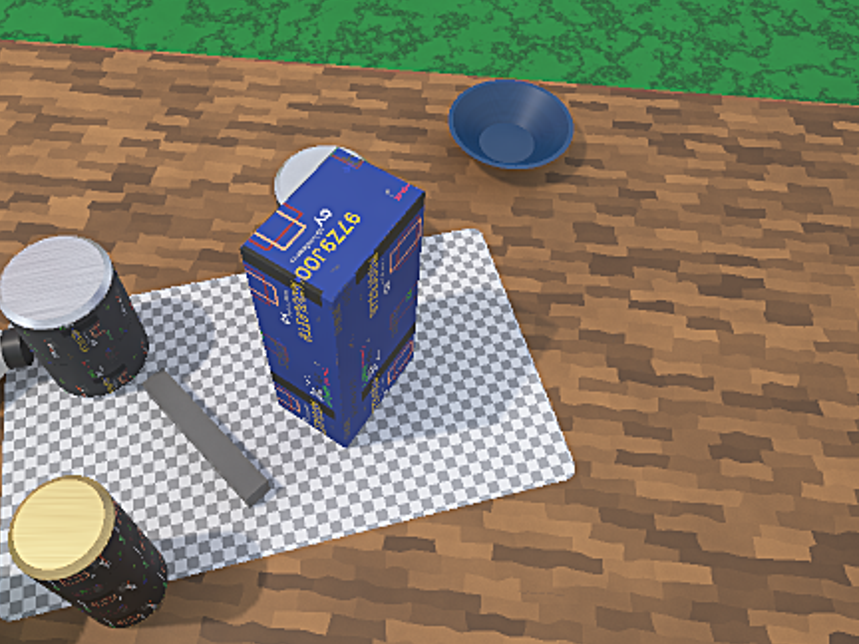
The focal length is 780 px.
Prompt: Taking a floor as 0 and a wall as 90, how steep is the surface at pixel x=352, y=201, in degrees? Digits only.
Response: 0

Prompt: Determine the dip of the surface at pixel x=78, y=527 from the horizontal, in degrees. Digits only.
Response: 0

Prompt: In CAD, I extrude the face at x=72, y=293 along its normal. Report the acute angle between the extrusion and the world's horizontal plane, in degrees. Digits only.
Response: 90

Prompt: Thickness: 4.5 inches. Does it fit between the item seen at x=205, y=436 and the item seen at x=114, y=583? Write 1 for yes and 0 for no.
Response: 0

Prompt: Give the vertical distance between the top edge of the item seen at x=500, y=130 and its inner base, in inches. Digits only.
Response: 1.0

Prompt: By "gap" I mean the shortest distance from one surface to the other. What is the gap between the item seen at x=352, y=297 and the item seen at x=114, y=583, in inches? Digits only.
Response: 5.0

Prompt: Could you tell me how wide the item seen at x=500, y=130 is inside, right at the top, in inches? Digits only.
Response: 4.1

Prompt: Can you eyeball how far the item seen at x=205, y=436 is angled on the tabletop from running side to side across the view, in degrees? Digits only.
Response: 43

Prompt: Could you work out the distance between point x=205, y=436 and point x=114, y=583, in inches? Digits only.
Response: 5.2

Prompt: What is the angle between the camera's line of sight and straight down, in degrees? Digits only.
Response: 31

